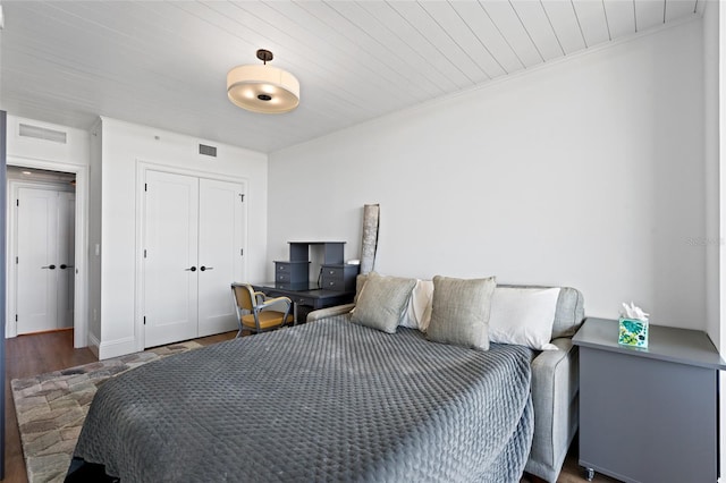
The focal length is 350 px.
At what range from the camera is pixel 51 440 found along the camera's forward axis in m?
2.25

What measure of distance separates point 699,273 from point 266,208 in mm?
4837

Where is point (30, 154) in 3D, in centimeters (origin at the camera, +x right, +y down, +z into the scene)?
(-364, -95, 379)

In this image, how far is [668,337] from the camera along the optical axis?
1971mm

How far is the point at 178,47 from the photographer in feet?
7.91

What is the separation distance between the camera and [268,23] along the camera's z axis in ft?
7.13

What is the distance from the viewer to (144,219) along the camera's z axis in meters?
4.14

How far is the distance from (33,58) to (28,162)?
1.77 m

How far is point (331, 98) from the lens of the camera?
10.7 feet

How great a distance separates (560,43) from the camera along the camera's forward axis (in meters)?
2.41

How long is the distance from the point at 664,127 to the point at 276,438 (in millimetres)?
2785

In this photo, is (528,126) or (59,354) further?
(59,354)

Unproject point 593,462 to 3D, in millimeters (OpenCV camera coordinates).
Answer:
(1251, 1195, 1880)

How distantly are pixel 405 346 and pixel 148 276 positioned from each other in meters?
3.44

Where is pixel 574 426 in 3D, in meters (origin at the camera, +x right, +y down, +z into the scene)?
(1.29, 1.13, 2.11)

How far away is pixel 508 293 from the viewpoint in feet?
8.04

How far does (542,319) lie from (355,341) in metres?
1.24

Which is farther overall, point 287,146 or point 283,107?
point 287,146

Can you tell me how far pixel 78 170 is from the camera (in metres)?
4.16

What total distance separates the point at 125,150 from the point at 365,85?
2.92m

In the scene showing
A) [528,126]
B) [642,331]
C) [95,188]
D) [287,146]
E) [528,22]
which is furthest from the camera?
[287,146]

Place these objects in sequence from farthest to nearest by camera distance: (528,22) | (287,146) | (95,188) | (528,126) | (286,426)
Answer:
(287,146) > (95,188) > (528,126) > (528,22) > (286,426)

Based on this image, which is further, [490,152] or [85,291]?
[85,291]
